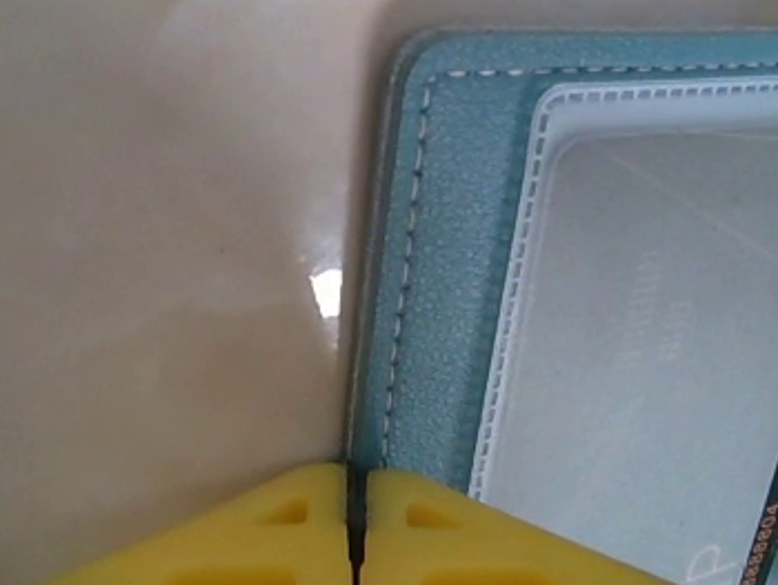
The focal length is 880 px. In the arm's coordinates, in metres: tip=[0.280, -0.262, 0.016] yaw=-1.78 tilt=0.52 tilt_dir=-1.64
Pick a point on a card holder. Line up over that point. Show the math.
Card holder: at (447, 232)
Where the gripper would land: (349, 500)
Error right in the picture ~ 0.008 m
Error up in the picture ~ 0.032 m
Picture right, in the arm's axes = (cos(yaw), sin(yaw)) = (cos(-1.78), sin(-1.78)) = (-0.208, -0.978)
Picture up, in the arm's axes = (-sin(yaw), cos(yaw)) = (0.978, -0.208)
Move = error right * picture right + error up * picture up = 0.008 * (-0.208, -0.978) + 0.032 * (0.978, -0.208) = (0.030, -0.014) m
Goal = tip + move = (0.280, -0.262) + (0.030, -0.014) = (0.310, -0.276) m
Length of the move = sqrt(0.030**2 + (-0.014)**2) = 0.033 m
Lined up before moving (within 0.02 m)? 0.033 >= 0.02, so no
